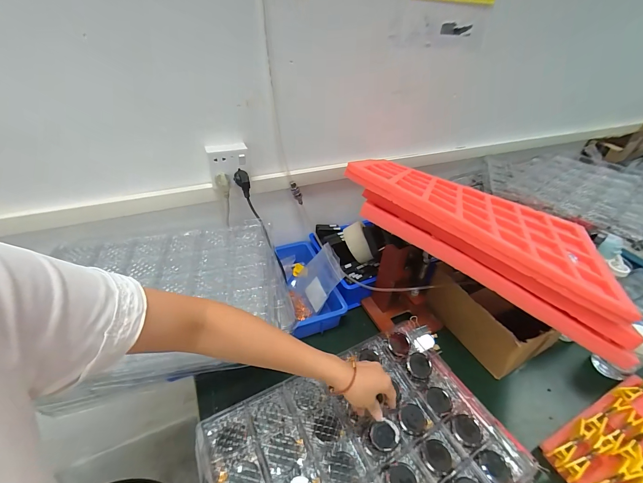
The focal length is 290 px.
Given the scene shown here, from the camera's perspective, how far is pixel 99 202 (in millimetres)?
621

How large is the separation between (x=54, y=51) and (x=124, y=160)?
189 millimetres

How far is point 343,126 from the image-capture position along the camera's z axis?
80.0 centimetres

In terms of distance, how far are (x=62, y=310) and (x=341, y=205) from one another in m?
0.729

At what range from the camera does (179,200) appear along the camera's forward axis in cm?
66.3

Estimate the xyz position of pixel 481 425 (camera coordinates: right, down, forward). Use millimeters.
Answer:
(270, 310, 496)

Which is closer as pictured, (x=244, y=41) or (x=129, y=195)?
(x=244, y=41)

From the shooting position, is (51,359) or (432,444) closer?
(51,359)

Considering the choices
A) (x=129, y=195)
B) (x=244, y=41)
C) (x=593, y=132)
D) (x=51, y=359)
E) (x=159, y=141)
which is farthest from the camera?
(x=593, y=132)

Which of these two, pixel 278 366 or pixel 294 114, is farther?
pixel 294 114

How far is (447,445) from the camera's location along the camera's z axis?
0.479m

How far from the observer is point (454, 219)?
0.490 meters

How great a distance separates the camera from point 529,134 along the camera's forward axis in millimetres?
1242

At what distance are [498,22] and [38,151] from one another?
112.5 centimetres

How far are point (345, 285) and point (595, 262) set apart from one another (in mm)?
512

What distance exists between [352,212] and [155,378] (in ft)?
2.062

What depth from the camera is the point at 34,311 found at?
0.617 feet

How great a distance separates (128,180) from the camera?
2.025ft

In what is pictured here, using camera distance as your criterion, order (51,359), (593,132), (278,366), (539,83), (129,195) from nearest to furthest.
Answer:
(51,359)
(278,366)
(129,195)
(539,83)
(593,132)

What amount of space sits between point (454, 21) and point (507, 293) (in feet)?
2.153

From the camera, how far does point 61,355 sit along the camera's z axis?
0.212 meters

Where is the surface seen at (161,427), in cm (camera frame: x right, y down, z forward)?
(-63.1, 73.3, 116.2)

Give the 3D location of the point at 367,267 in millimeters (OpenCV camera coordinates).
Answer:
(131, 74, 830)
